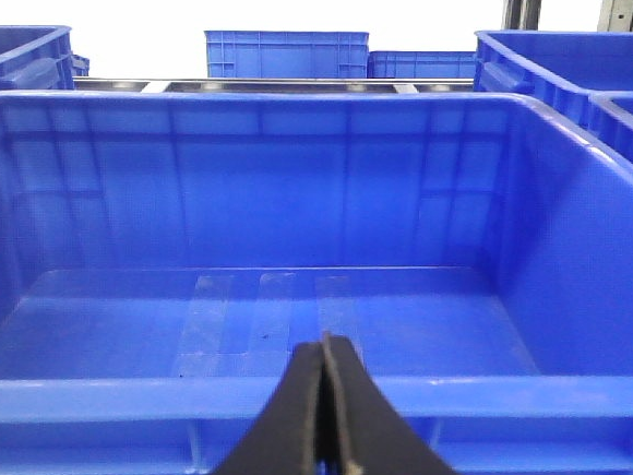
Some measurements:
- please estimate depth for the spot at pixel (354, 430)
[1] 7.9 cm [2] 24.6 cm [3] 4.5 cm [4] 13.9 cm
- [1]
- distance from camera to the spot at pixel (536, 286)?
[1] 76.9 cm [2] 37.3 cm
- [2]
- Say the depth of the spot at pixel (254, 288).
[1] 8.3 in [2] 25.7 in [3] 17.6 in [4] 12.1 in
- [3]
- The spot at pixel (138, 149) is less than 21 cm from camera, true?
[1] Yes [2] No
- [2]
